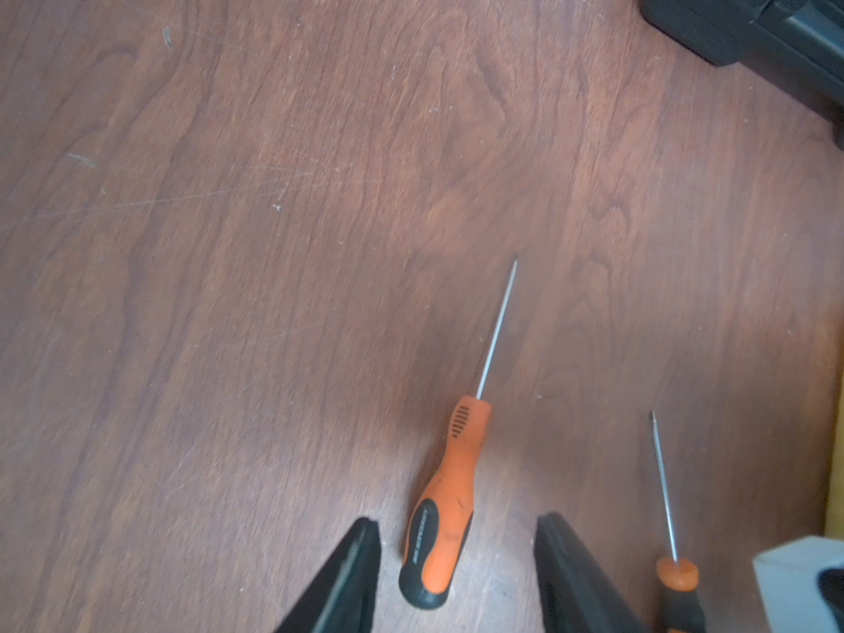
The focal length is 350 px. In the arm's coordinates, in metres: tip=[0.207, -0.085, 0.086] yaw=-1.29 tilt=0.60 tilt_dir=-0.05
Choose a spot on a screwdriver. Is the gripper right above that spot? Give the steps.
Screwdriver: at (442, 515)
Going straight down, the gripper lands at: (427, 453)
Offset right in the picture: about 0.004 m
Offset up in the picture: about -0.019 m
Picture right, in the arm's axes = (cos(yaw), sin(yaw)) = (cos(-1.29), sin(-1.29)) = (0.277, -0.961)
Picture up, in the arm's axes = (-sin(yaw), cos(yaw)) = (0.961, 0.277)
Move = offset right * picture right + offset up * picture up = 0.004 * (0.277, -0.961) + (-0.019) * (0.961, 0.277) = (-0.017, -0.009) m
Target = tip + move = (0.207, -0.085) + (-0.017, -0.009) = (0.190, -0.094) m
Distance to move = sqrt((-0.017)^2 + (-0.009)^2) = 0.019 m
Lined up (within 0.02 m)? 0.019 < 0.02, so yes
